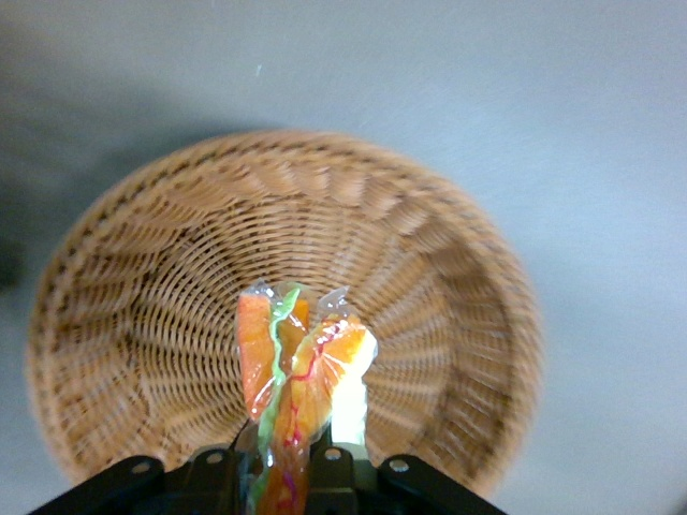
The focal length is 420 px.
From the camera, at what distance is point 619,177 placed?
27.4 cm

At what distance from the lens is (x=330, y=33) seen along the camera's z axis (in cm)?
23.7

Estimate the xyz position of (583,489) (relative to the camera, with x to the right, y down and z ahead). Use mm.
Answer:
(200, 192, 349)

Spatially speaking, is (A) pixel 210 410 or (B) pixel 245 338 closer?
(B) pixel 245 338

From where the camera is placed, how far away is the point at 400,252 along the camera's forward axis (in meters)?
0.260

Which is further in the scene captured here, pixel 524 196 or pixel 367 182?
pixel 524 196

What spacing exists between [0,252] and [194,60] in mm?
170

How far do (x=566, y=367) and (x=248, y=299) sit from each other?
0.872ft

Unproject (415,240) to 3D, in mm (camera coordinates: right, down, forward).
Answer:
(42, -13, 254)

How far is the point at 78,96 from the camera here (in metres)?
0.237

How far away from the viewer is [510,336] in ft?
0.806

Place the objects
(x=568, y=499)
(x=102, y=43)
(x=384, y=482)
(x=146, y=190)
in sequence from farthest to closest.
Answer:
(x=568, y=499) > (x=102, y=43) > (x=146, y=190) > (x=384, y=482)

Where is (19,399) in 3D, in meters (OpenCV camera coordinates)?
(-0.226, 0.095, 0.287)

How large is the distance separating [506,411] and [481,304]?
71mm

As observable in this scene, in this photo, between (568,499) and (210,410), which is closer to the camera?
(210,410)

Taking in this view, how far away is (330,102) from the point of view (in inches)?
9.74

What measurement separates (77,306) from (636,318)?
370 millimetres

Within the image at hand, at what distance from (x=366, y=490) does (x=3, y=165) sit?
0.275m

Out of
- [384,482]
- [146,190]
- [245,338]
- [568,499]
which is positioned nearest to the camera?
[384,482]

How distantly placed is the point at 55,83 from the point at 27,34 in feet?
0.083

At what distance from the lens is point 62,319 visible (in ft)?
0.733

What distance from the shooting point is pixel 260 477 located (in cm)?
12.1

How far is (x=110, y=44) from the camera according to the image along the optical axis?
0.231 m
